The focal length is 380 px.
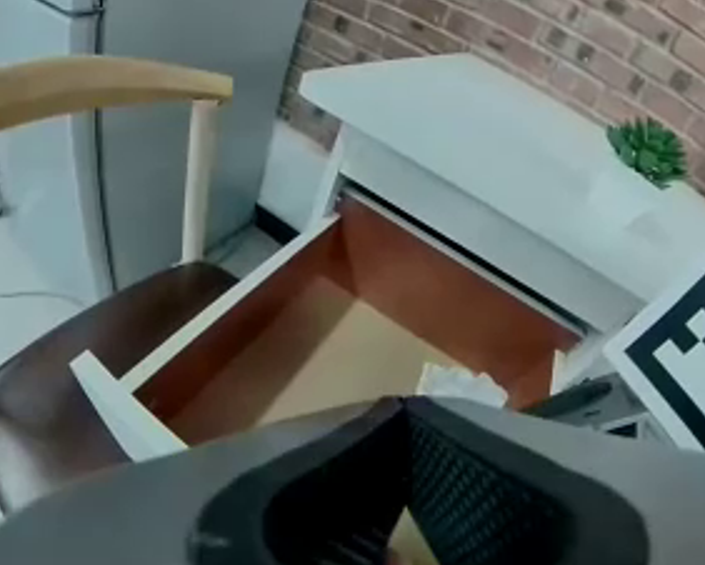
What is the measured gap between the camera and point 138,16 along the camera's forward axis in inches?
17.50

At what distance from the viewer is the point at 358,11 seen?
0.750 metres

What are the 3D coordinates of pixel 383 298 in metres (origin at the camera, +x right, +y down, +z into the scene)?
(0.037, 0.020, 0.456)

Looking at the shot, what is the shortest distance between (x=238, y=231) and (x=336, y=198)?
87.4 centimetres

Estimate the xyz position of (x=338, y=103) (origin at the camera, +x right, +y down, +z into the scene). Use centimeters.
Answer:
(-1.2, -13.0, 25.5)

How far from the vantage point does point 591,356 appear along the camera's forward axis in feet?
1.087

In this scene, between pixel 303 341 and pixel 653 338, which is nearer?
pixel 653 338

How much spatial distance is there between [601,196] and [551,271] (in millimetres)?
79

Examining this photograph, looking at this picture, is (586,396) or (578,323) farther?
(578,323)

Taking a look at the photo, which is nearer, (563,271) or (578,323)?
(563,271)

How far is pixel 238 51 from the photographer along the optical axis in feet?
2.212

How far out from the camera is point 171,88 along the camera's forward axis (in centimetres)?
33.2

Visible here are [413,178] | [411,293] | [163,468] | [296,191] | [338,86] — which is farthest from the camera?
[296,191]

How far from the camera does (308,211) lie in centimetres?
112.2

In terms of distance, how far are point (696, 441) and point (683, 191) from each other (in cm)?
70.9

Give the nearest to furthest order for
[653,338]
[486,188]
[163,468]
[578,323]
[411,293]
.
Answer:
[163,468], [653,338], [486,188], [578,323], [411,293]

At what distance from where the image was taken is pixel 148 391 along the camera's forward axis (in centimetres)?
25.5

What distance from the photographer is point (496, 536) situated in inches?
2.88

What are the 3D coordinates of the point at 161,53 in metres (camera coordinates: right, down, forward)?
(-0.329, -0.365, 0.528)

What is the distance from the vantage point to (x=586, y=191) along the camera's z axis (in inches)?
11.51

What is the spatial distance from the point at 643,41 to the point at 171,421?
0.943 metres

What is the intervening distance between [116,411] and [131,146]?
59.6cm

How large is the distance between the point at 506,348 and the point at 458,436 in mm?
353
